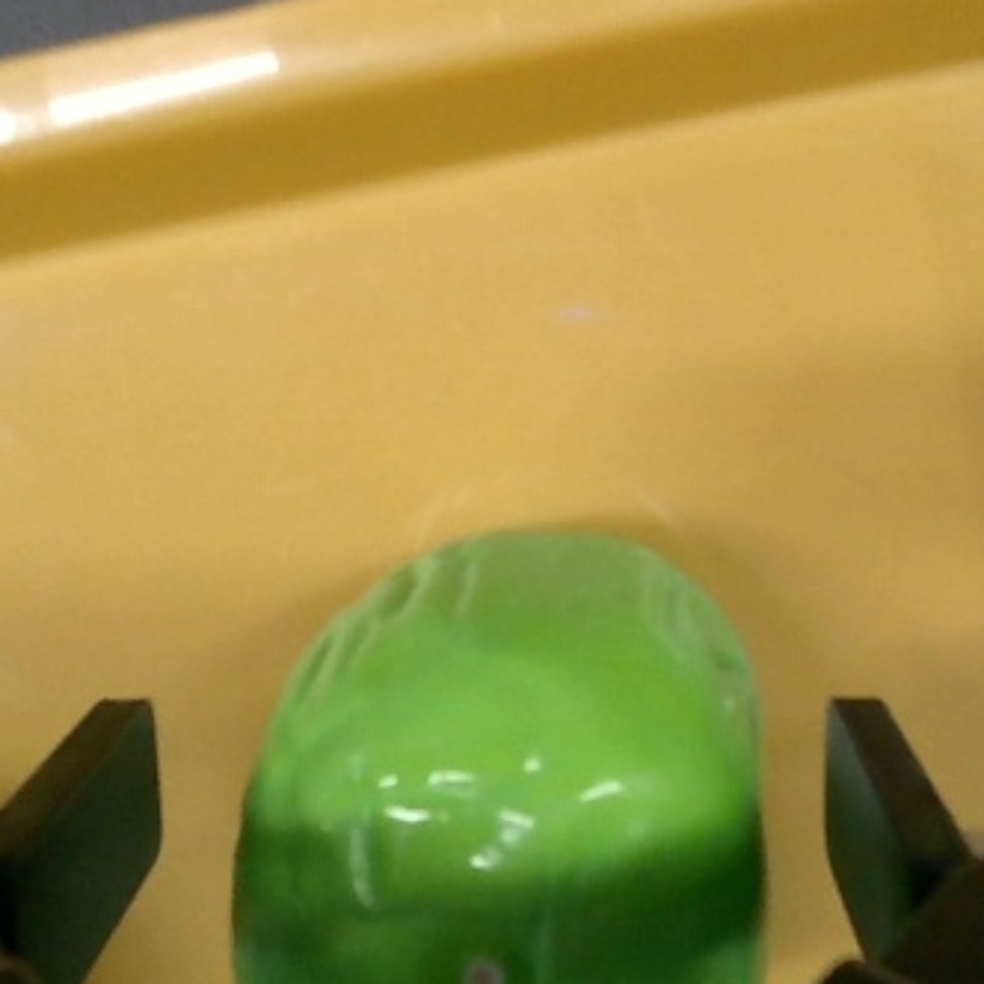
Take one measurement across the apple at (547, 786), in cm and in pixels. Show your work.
Physical size: about 6.0 cm
Opposite edges: (250, 786), (760, 786)
Size in the image = 760 - 250 = 510 px
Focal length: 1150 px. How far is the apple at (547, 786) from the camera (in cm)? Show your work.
Depth = focal length * physical size / size in the image = 1150 * 6.0 / 510 = 13.5 cm
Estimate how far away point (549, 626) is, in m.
0.136
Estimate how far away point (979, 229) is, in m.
0.182
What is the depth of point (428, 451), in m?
0.184
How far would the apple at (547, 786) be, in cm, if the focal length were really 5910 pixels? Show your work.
Depth = focal length * physical size / size in the image = 5910 * 6.0 / 510 = 69.5 cm
